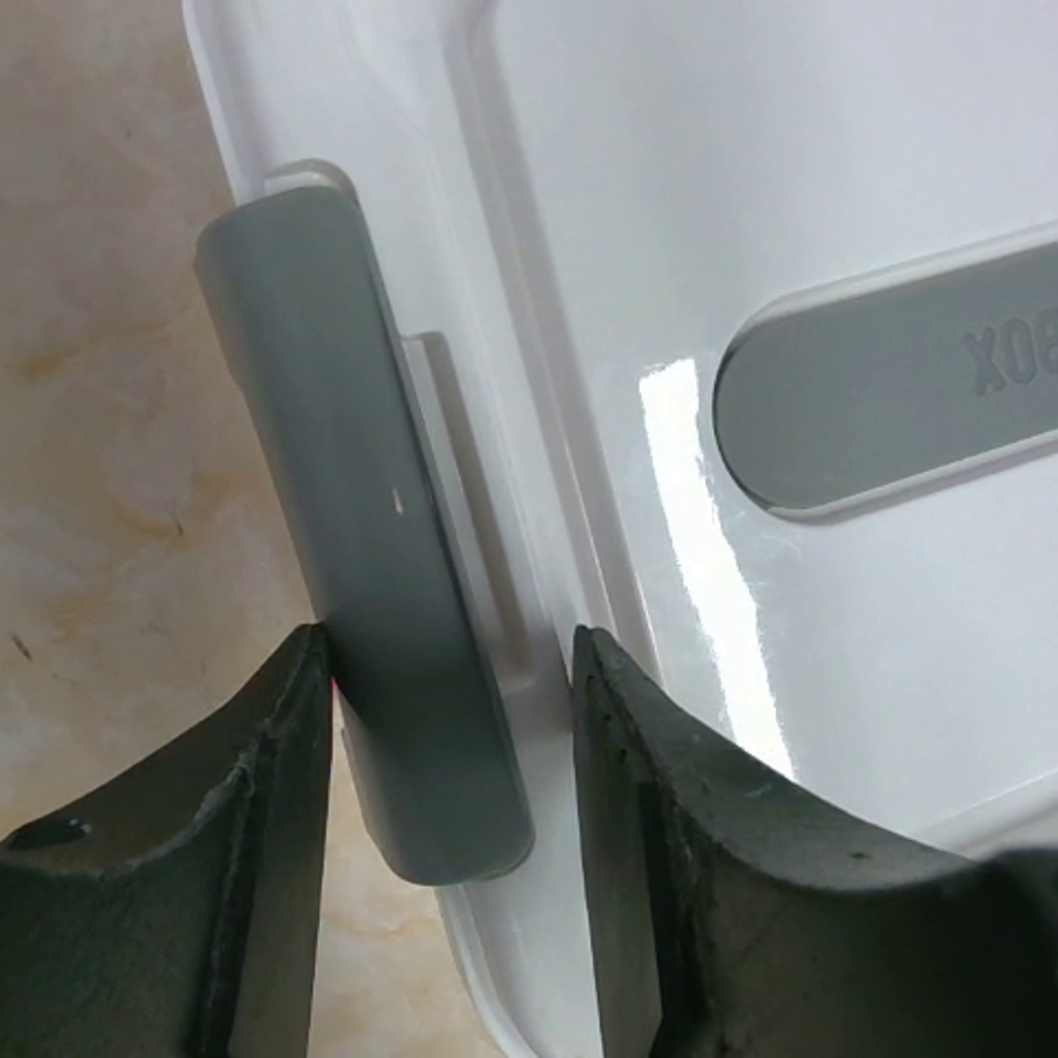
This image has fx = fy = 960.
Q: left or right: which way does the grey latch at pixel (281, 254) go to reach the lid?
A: right
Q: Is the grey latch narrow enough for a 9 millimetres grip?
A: no
